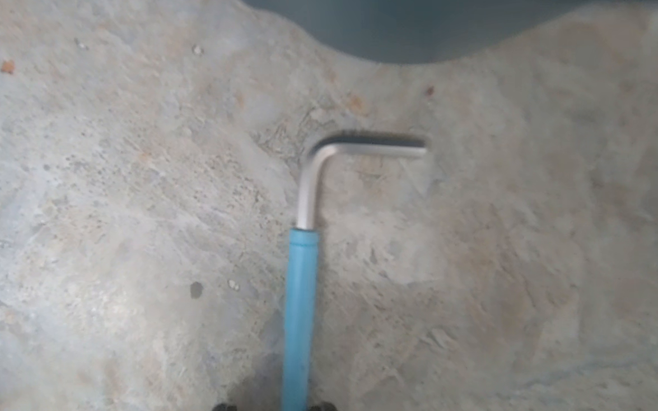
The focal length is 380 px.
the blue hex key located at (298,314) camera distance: 0.093 metres
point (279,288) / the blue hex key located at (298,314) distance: 0.008 metres
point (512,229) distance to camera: 0.101 metres
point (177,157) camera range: 0.089 metres
